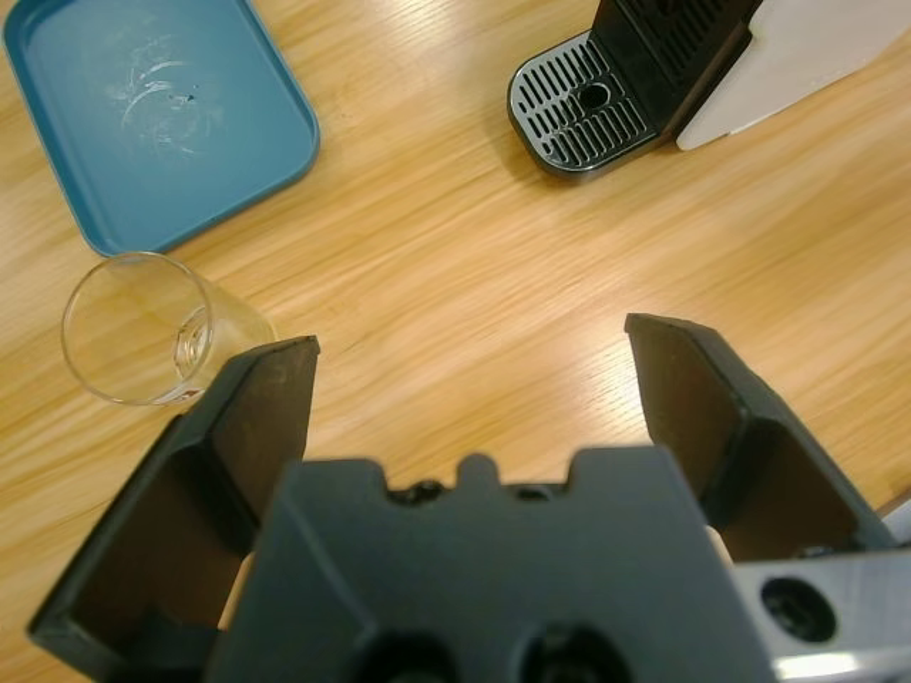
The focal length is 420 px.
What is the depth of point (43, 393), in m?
0.270
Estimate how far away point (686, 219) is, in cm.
28.6
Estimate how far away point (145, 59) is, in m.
0.290
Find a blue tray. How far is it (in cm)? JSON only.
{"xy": [172, 117], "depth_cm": 28.6}
